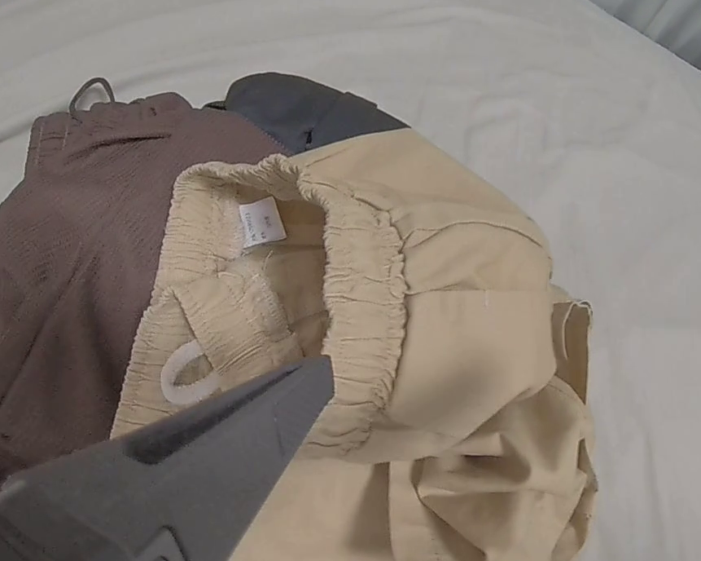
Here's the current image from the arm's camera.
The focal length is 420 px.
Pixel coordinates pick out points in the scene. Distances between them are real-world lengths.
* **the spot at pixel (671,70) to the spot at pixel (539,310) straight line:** 103.4 cm
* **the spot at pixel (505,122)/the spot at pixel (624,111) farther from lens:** the spot at pixel (624,111)
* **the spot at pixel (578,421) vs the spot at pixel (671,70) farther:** the spot at pixel (671,70)
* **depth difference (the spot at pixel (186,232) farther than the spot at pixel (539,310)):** 7.2 cm
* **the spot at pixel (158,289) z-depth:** 22.1 cm
